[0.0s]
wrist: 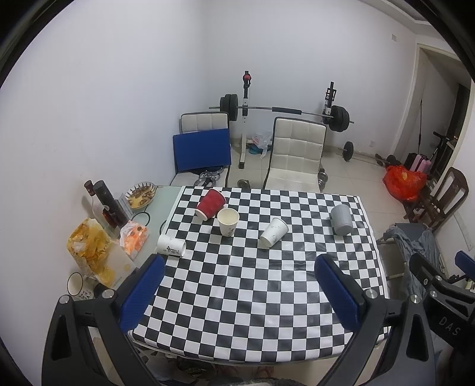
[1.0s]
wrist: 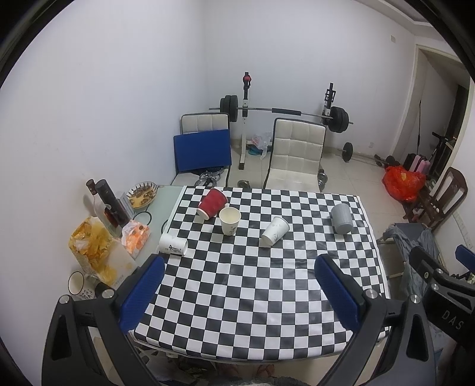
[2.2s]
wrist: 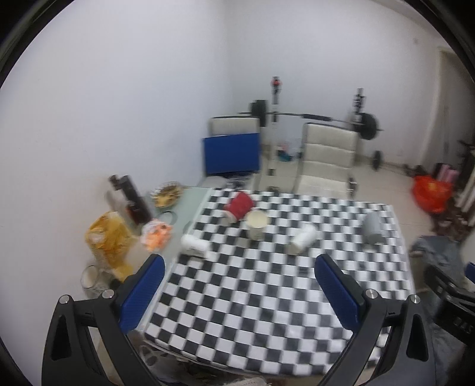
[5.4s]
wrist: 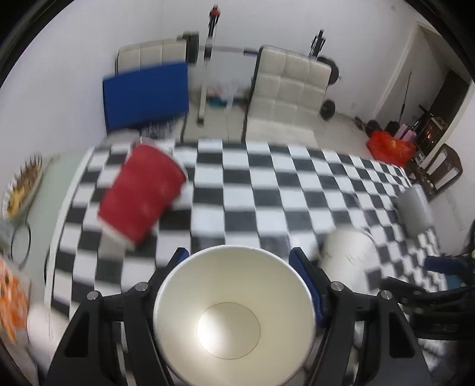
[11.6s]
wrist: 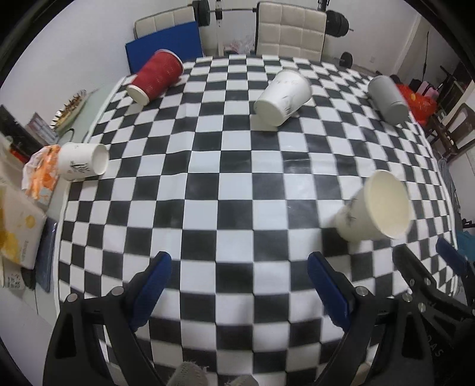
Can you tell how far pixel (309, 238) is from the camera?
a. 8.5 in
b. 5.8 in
a.

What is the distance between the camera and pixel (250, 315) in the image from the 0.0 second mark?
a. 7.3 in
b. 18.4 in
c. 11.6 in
b.

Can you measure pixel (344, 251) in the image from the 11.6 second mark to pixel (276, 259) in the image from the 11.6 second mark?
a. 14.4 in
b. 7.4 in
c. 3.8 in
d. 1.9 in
c.

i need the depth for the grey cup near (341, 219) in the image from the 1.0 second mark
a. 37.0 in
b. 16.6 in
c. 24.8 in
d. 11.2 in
c.

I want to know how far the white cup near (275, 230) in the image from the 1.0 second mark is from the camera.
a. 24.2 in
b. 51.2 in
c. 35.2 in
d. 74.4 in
a.

